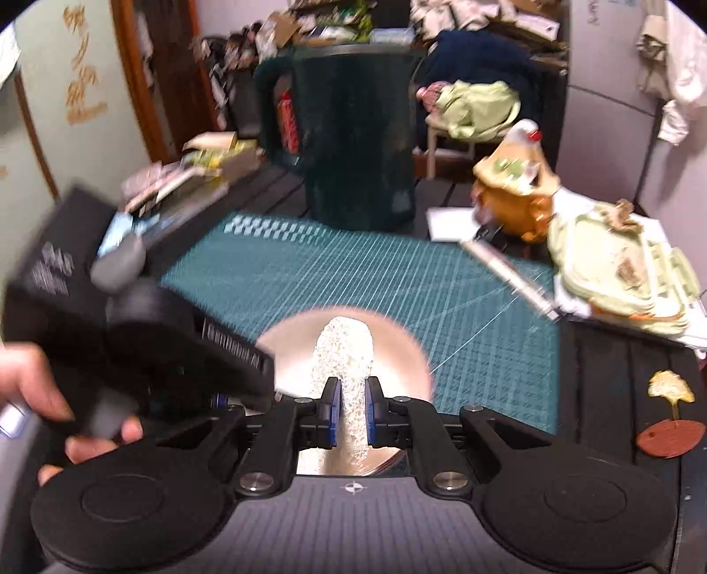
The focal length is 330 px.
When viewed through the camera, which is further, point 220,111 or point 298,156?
point 220,111

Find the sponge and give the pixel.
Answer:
(343, 353)

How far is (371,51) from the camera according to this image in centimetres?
26.1

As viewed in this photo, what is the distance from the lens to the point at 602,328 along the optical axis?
0.848 ft

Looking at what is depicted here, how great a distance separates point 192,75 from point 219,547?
8.601 feet

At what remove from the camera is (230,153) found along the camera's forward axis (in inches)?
21.04

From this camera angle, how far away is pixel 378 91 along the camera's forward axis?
0.969ft

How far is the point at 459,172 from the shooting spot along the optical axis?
1.370m

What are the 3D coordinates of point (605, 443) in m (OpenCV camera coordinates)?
(0.194, 0.106, 0.182)

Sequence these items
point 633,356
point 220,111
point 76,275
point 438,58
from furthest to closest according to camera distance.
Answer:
point 220,111 → point 438,58 → point 633,356 → point 76,275

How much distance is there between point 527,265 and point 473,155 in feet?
3.950

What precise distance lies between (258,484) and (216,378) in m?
0.106

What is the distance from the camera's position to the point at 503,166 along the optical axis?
1.081 feet

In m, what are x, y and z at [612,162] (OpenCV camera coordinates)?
(1.322, -0.743, 1.171)

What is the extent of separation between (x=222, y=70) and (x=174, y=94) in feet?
2.292

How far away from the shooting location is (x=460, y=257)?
351mm

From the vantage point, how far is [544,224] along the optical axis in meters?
0.316

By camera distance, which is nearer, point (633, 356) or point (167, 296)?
point (167, 296)
